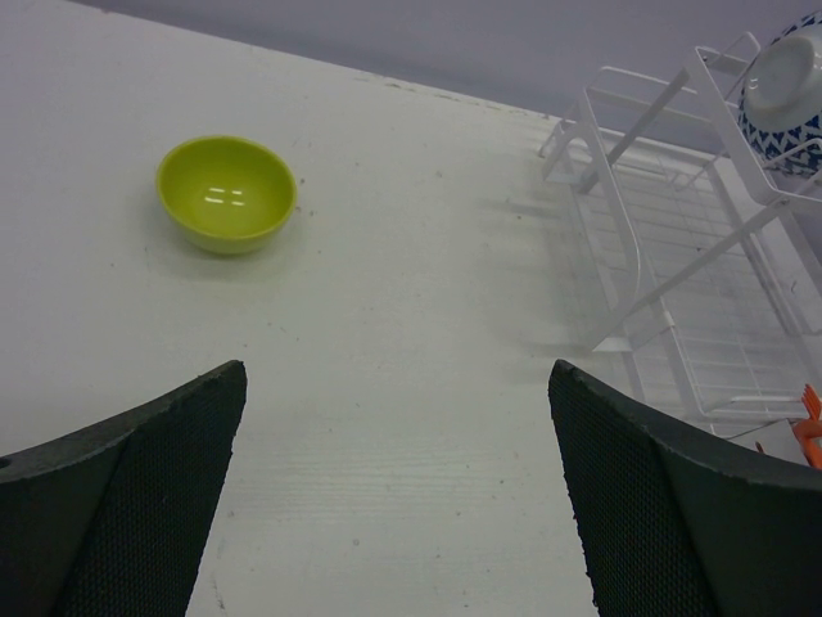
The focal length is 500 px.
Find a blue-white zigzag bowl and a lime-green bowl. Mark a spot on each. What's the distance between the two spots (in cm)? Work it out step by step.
Blue-white zigzag bowl: pixel (785, 97), depth: about 33.8 cm
Lime-green bowl: pixel (227, 194), depth: about 45.5 cm
Offset in the image plane: about 42.6 cm
Depth offset = 45.5 - 33.8 = 11.7 cm
Total distance = sqrt(offset in the image plane^2 + depth offset^2) = sqrt(42.6^2 + 11.7^2) = 44.2 cm
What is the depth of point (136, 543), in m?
0.092
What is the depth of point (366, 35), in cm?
61.9
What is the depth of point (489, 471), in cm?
43.1
